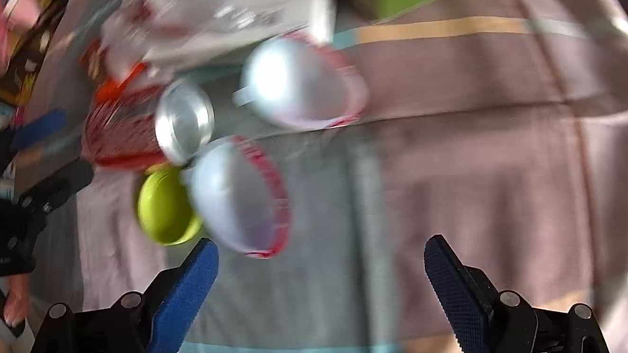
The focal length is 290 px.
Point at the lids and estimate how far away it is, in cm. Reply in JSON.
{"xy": [241, 200], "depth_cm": 17.9}
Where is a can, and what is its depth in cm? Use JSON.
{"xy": [136, 133], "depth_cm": 14.8}
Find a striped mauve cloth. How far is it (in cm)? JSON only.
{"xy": [490, 142], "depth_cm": 15.2}
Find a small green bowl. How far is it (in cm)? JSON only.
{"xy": [161, 209], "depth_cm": 18.9}
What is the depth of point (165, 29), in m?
0.159
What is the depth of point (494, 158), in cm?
15.1
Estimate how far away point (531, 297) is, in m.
0.127
